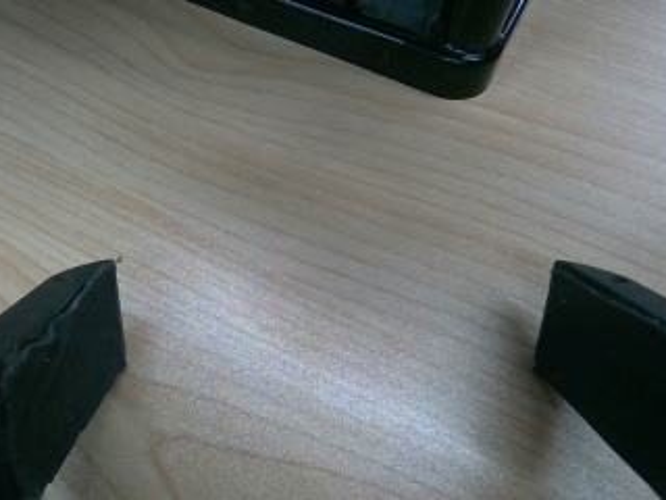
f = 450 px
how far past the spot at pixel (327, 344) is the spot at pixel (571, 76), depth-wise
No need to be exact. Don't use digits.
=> four centimetres
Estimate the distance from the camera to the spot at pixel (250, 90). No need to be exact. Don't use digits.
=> thirteen centimetres
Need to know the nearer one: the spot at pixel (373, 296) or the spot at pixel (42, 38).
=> the spot at pixel (373, 296)
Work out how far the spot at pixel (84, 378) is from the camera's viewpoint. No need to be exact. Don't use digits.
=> seven centimetres
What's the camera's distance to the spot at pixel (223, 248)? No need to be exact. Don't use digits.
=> eleven centimetres
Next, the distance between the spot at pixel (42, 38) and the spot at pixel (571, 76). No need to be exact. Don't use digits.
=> seventeen centimetres
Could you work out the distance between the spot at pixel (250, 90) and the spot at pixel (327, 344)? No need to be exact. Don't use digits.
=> eight centimetres
